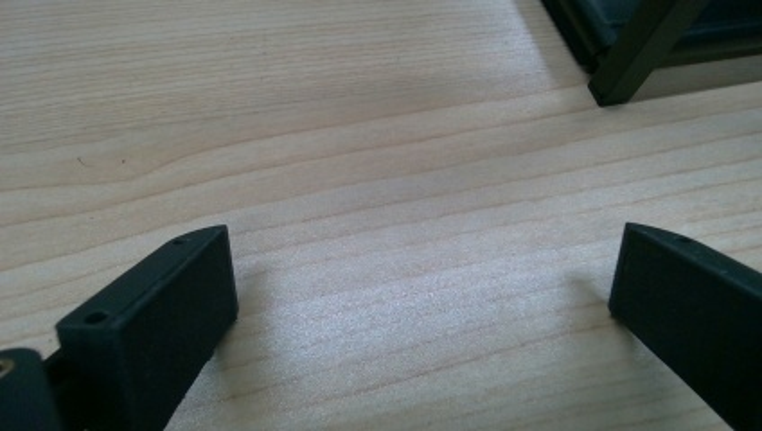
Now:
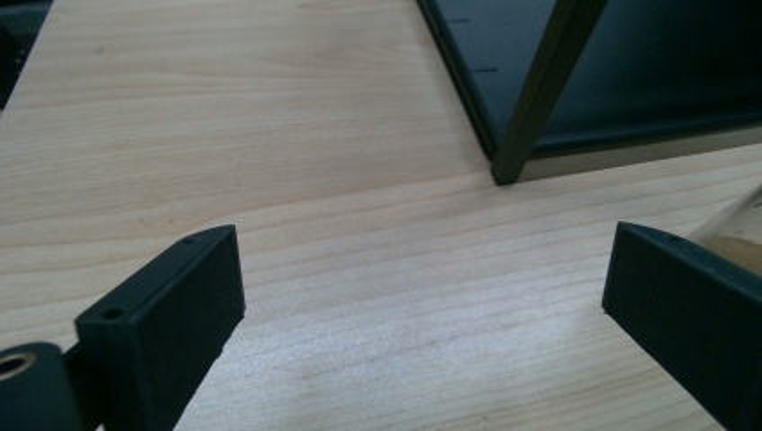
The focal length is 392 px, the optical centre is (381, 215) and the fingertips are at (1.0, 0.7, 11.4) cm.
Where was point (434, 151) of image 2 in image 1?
[503, 60]
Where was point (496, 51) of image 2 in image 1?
out of view
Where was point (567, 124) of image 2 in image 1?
[715, 11]
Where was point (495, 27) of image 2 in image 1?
out of view
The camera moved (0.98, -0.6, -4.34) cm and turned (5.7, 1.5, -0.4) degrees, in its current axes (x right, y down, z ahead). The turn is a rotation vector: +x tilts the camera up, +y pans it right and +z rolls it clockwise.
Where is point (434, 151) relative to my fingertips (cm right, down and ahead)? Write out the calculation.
In image 1: (503, 60)
Lens distortion: small
With the camera's turn undone = (503, 60) rotated by (-5.7, -1.5, 0.4) degrees = (489, 105)
Disparity in x = 489 - 434 = 55 px
Pixels from centre = 489 - 381 = 108 px
Depth = (focal length * move right - pixels from centre * move ahead) / disparity = (392 * 0.98 - 108 * (-4.34)) / 55 = (384.16 - (-468.72)) / 55 = 852.88 / 55 = 15.5 cm
Right of the camera = (x - centre x) * depth / focal length = (434 - 381) * 15.5 / 392 = 2.1 cm
Down from the camera = (y - centre y) * depth / focal length = (151 - 215) * 15.5 / 392 = -2.5 cm
Offset = (right, down, depth) - fingertips = (2.1, -2.5, 15.5) - (1.0, 0.7, 11.4) = (1.1, -3.2, 4.1) cm
Between the fingers? no
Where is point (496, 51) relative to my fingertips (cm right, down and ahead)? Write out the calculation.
In image 1: out of view, so can't triangulate
Estimated depth: about 17.2 cm
Right of the camera = (x - centre x) * depth / focal length = (496 - 381) * 17.2 / 392 = 5.0 cm
Down from the camera = (y - centre y) * depth / focal length = (51 - 215) * 17.2 / 392 = -7.2 cm
Offset = (right, down, depth) - fingertips = (5.0, -7.2, 17.2) - (1.0, 0.7, 11.4) = (4.0, -7.9, 5.8) cm
Between the fingers? no
